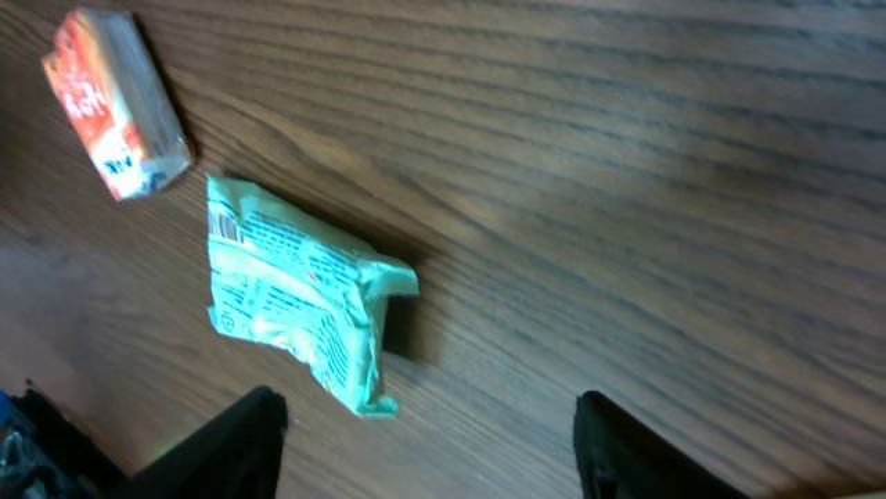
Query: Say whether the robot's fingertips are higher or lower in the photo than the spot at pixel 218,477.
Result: higher
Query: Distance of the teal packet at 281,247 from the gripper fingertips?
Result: ~10.2 centimetres
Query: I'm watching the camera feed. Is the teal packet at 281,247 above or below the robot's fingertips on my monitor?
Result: above
